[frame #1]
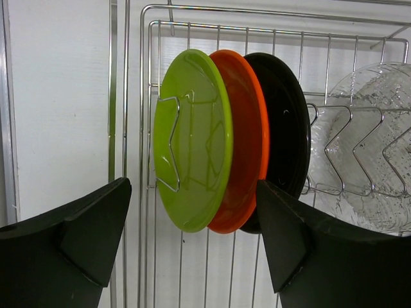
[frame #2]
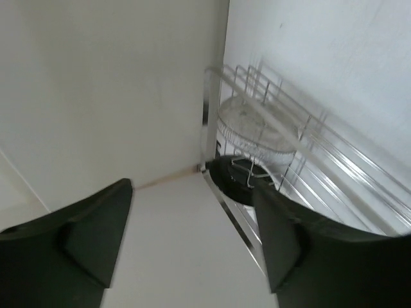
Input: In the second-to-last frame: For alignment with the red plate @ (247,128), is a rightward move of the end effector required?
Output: Yes
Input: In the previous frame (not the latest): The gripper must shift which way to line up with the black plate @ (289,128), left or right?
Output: right
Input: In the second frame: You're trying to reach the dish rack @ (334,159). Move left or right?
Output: It's right for the dish rack @ (334,159).
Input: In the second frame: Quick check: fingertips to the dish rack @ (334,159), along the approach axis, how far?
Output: Around 164 mm to go.
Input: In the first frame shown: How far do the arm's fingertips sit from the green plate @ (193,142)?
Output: Roughly 51 mm.
